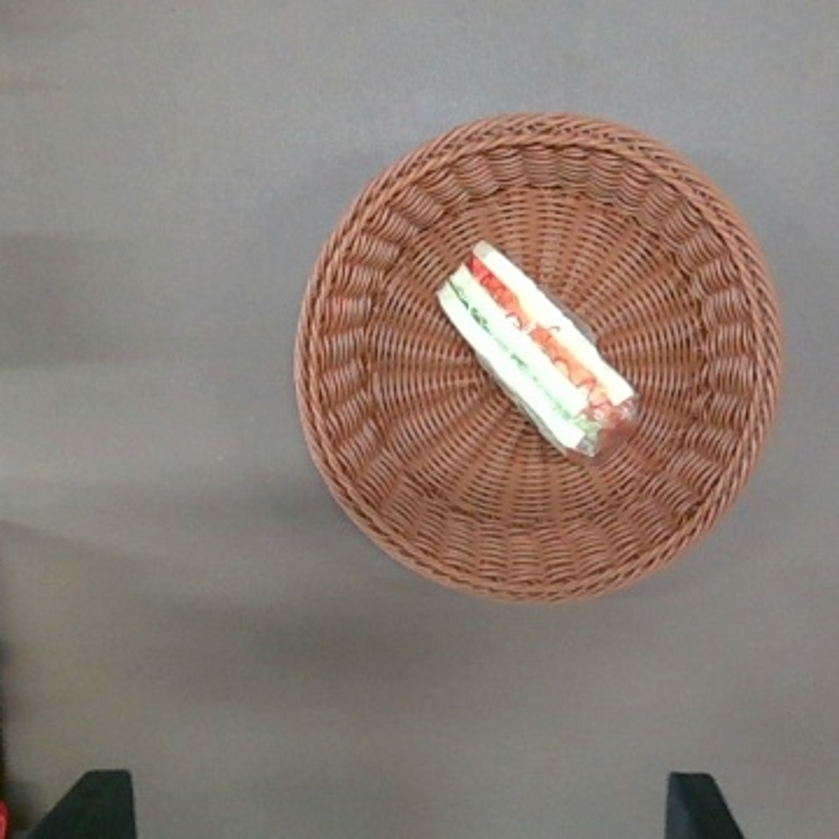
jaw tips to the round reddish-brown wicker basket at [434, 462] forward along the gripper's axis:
44.1 centimeters
